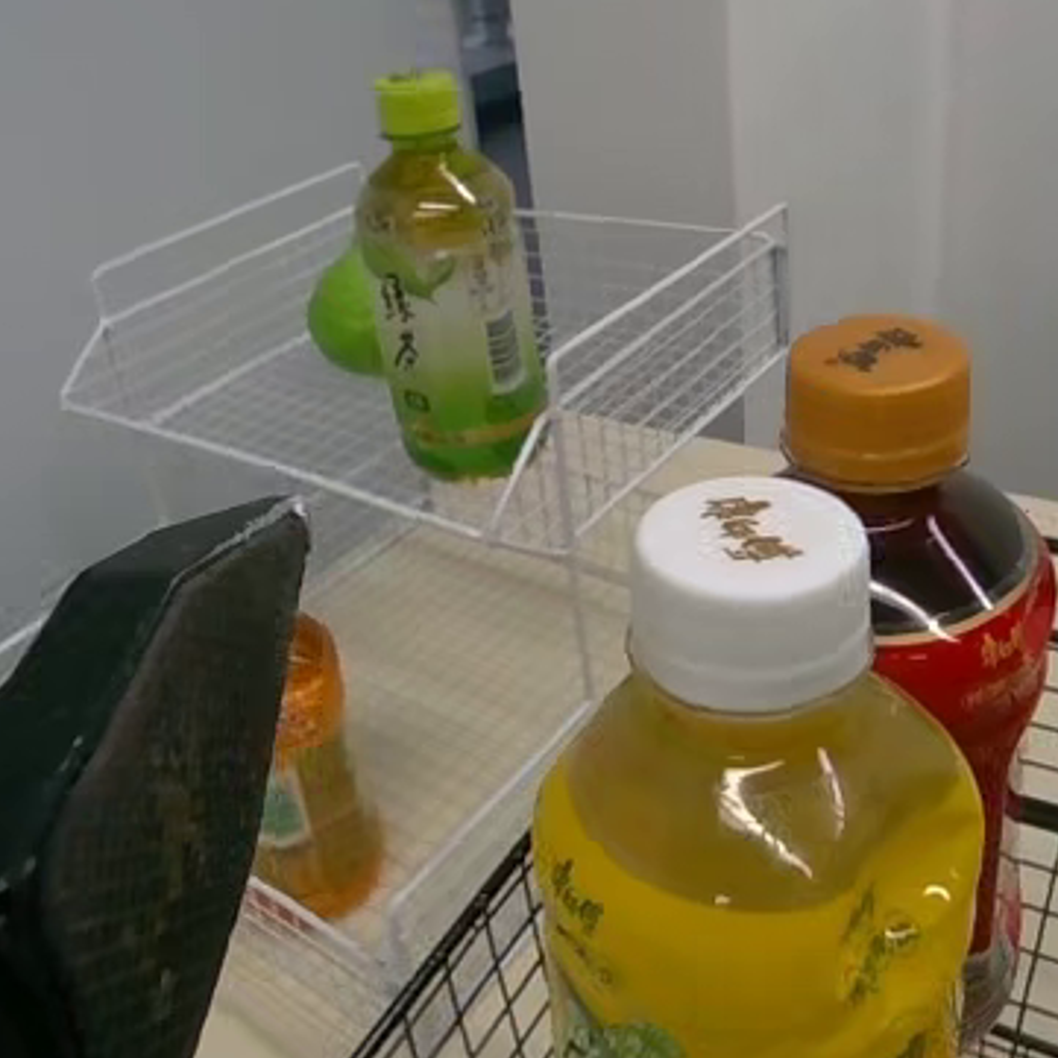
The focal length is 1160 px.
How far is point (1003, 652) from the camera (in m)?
0.183
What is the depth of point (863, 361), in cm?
18.4
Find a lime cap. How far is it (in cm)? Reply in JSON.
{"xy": [417, 104], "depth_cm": 41.6}
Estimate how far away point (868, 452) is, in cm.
18.2
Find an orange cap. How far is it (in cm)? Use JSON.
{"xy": [874, 382], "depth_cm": 17.9}
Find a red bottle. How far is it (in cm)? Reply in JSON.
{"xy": [965, 587], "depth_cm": 18.4}
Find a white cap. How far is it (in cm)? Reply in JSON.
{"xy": [751, 567], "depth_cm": 13.4}
